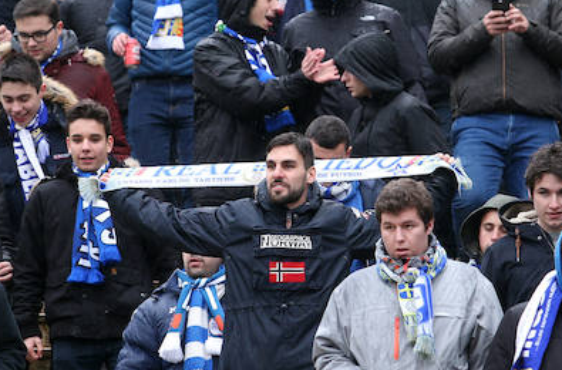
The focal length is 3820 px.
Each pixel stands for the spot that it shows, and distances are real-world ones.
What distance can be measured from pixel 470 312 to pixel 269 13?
488 centimetres

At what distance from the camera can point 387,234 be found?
52.0 ft

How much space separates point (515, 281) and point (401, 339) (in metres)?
1.84

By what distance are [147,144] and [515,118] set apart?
2315 millimetres

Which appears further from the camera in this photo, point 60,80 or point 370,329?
point 60,80

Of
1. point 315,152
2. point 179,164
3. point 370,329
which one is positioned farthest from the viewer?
point 179,164

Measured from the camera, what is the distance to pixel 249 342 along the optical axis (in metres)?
16.3

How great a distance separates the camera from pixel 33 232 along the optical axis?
18782 millimetres

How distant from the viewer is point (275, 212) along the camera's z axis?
1663cm

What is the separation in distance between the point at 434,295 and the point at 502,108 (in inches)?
199

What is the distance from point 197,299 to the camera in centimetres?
1737

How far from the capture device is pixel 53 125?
20.3 metres

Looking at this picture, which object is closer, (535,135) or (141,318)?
(141,318)

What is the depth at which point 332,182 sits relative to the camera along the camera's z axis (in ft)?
60.1

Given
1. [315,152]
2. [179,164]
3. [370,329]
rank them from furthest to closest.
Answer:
[179,164], [315,152], [370,329]

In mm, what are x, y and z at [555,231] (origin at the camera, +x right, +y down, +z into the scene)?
(1242, 209, 17269)

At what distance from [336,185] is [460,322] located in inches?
131

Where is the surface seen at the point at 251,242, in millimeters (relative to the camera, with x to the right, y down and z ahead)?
(-130, 250, 16582)

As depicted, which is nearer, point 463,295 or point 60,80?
point 463,295

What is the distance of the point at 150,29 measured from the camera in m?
22.2

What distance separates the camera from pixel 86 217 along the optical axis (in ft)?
61.1

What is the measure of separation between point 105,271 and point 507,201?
198cm

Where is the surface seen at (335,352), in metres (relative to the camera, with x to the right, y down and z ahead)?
(0.22, 0.69, 15.71)
